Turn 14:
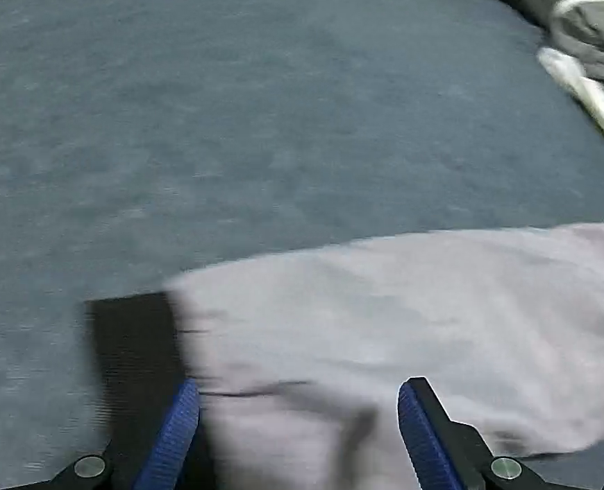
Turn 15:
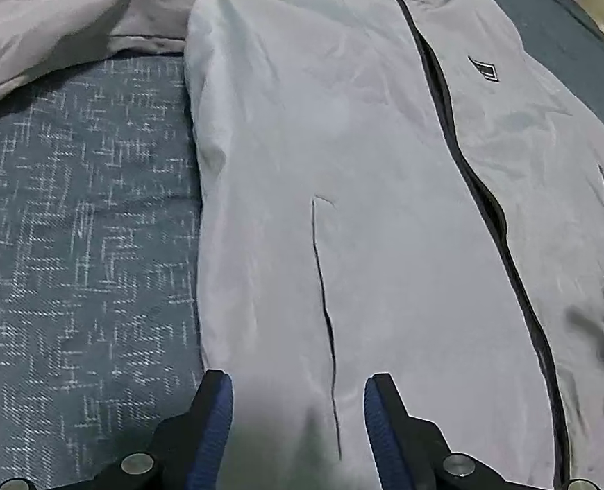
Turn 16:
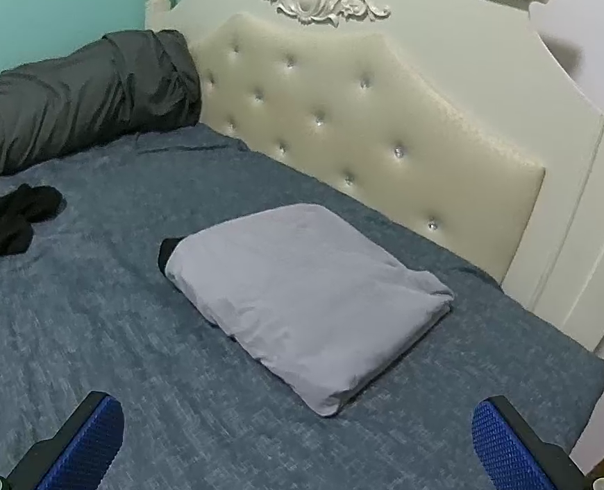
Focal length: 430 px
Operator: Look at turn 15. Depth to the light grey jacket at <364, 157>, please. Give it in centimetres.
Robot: 25.5
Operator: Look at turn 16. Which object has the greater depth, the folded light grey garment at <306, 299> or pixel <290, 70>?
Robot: pixel <290, 70>
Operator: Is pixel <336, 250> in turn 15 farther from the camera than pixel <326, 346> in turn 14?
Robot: yep
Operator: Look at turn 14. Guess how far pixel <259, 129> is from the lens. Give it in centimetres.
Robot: 25.8
